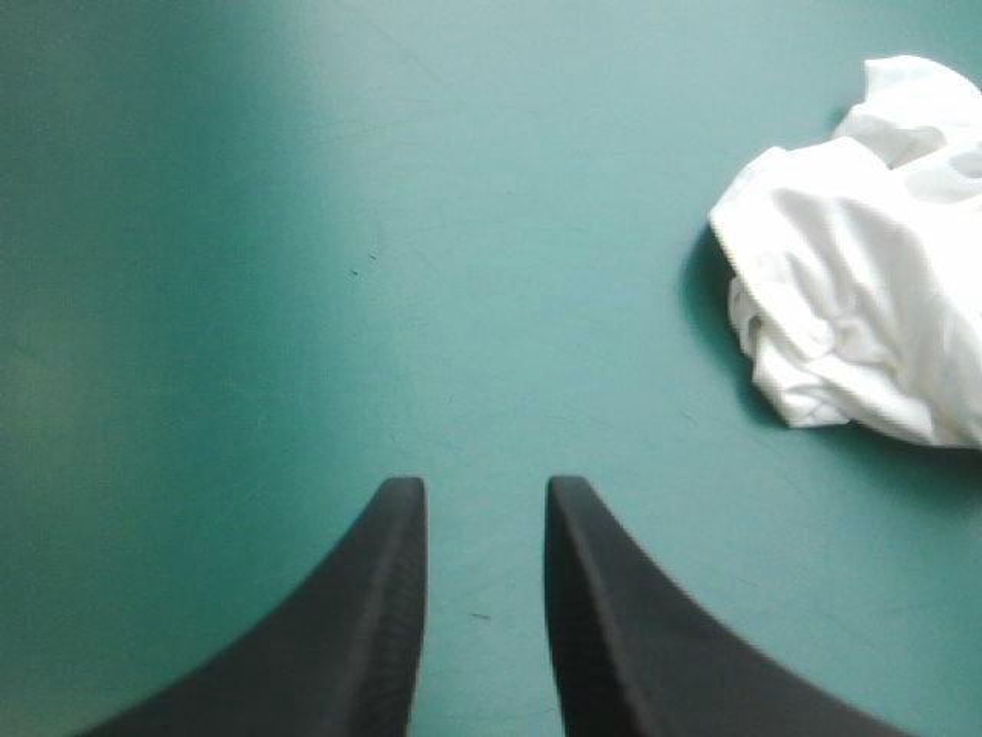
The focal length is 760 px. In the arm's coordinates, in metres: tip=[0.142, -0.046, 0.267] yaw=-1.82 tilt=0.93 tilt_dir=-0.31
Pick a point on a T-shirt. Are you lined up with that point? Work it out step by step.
T-shirt: pixel (867, 261)
Going straight down, the gripper lands at: (455, 697)
Error right in the image ≈ 0.190 m
Error up in the image ≈ 0.175 m
Image right, in the arm's axes = (cos(yaw), sin(yaw)) = (cos(-1.82), sin(-1.82)) = (-0.247, -0.969)
Image up, in the arm's axes = (-sin(yaw), cos(yaw)) = (0.969, -0.247)
Move = error right × image right + error up × image up = 0.190 × (-0.247, -0.969) + 0.175 × (0.969, -0.247) = (0.123, -0.227) m
Goal = tip + move = (0.142, -0.046) + (0.123, -0.227) = (0.265, -0.273) m
Length of the move = √(0.123² + (-0.227)²) = 0.258 m
Lined up (within 0.02 m)? 0.258 ≥ 0.02, so no
